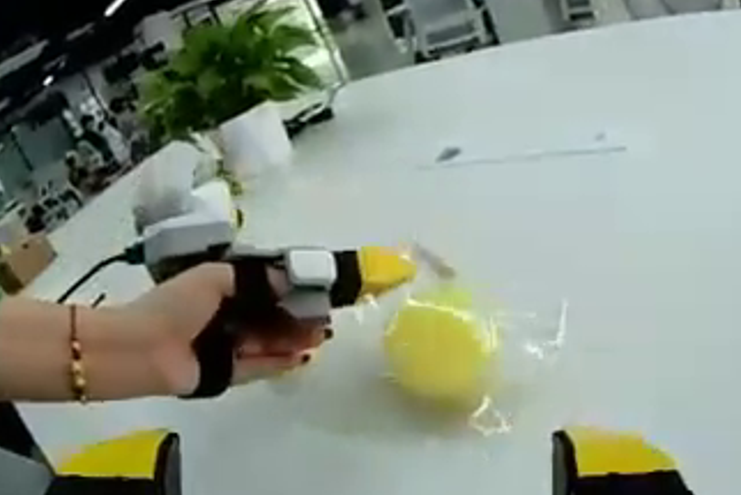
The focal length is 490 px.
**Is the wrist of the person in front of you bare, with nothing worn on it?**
No, there is a beaded bracelet on the wrist.

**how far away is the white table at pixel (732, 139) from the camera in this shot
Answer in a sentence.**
From the viewpoint of this photo, the white table at pixel (732, 139) is 39.9 cm away.

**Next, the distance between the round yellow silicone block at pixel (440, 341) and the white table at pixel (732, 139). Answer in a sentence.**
In the real scene, the round yellow silicone block at pixel (440, 341) and the white table at pixel (732, 139) are separated by 39.5 cm, point to point.

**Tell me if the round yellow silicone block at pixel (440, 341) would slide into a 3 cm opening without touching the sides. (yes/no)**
No.

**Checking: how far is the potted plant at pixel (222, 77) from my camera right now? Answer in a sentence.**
Seen from the camera, the potted plant at pixel (222, 77) lies at a depth of 82.6 cm.

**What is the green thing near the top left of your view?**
A leafy potted plant

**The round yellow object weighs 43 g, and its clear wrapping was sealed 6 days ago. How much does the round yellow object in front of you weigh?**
43 g

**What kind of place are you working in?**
It looks like a large indoor office or workspace.

